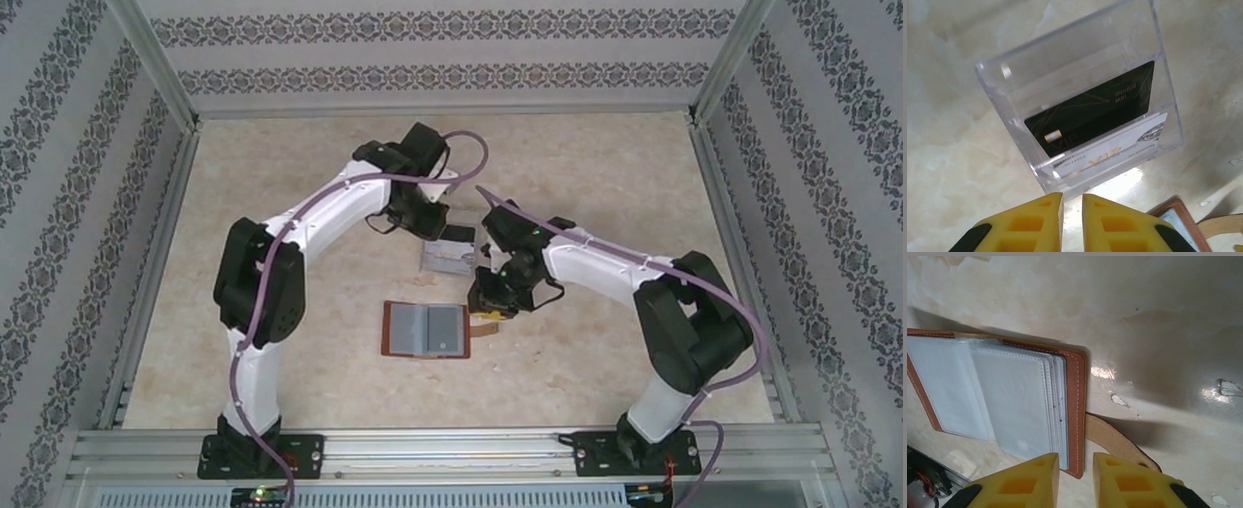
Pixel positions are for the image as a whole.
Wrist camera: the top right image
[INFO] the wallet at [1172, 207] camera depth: 200 mm
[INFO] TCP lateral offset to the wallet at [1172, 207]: right by 97 mm
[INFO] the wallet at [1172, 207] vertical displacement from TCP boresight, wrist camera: down by 85 mm
